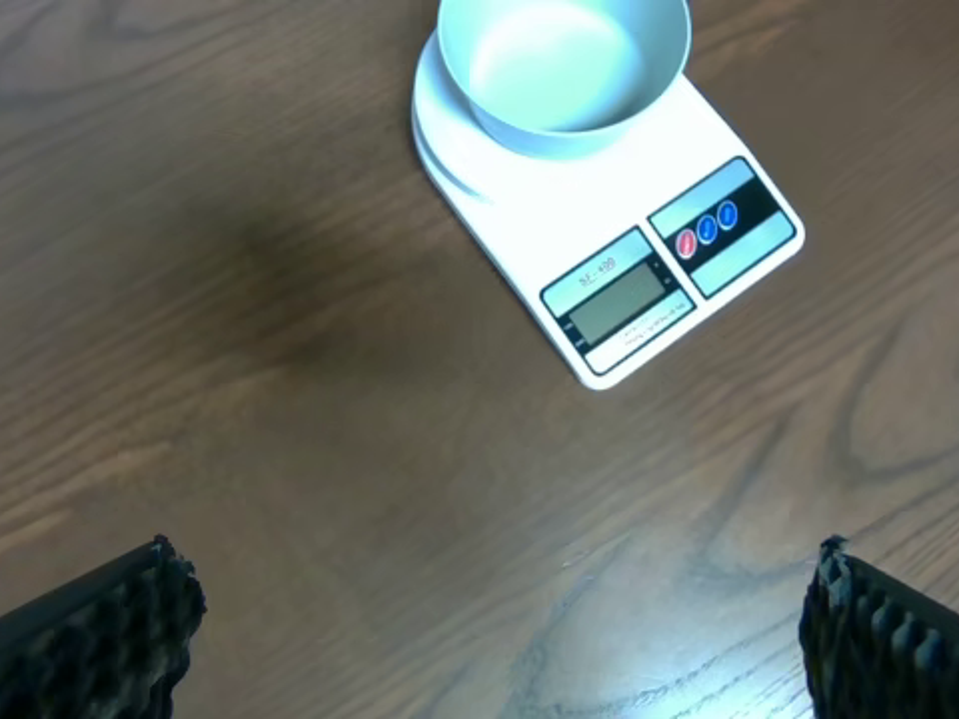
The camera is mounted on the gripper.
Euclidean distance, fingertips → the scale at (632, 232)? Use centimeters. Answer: 28.1
